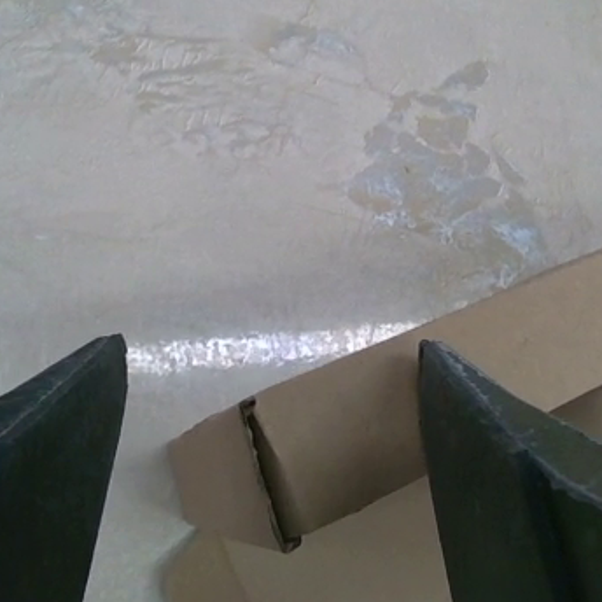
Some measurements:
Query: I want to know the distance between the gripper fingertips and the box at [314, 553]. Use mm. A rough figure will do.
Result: 146 millimeters.
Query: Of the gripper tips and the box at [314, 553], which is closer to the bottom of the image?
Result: The box at [314, 553].
